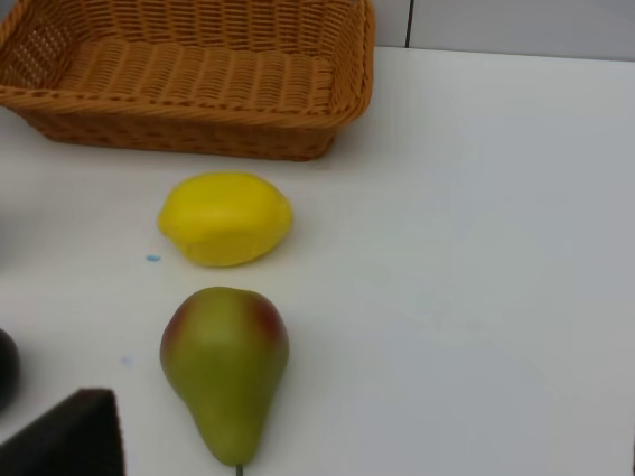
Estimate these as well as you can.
Prompt: Relative to my fingertips, how far to the side is the pear @ <226, 369> (m)? Round it.
Response: Roughly 0.07 metres left.

Prompt: tcp to the pear @ <226, 369> along the approach axis, how far
Answer in m. Round it.
Response: 0.21 metres more.

